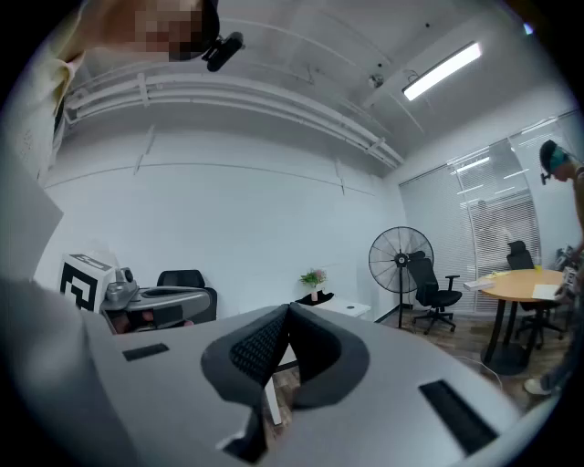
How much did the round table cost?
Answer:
The photo cannot tell.
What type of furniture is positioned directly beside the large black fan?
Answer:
A black office chair is next to the fan.
Nearer to camera: the surface at <215, 221>, or the surface at <308, 232>?
Answer:
The surface at <215, 221>.
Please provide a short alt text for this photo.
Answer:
A wide-angle view of a white-walled room with office chairs, a round wooden-topped table, a standing fan and people wearing head-mounted gear.
Tell me if the desk at pixel <343, 309> is nearer to the camera than 2 m. Reply YES or NO.
Answer:
YES.
